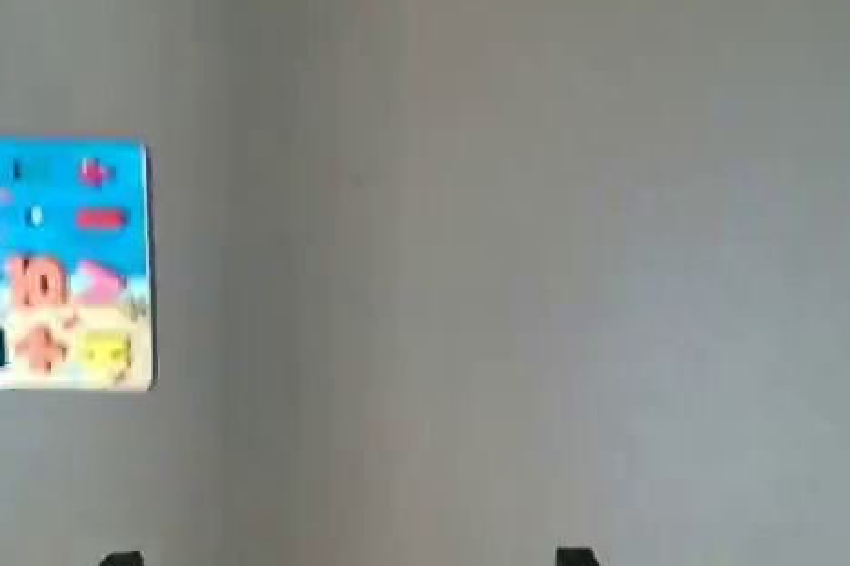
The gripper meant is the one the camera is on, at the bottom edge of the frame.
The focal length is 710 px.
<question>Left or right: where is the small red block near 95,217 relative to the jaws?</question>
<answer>Left</answer>
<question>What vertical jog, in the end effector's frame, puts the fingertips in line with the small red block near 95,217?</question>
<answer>78 mm up</answer>
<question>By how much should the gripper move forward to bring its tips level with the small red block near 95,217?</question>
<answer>354 mm</answer>
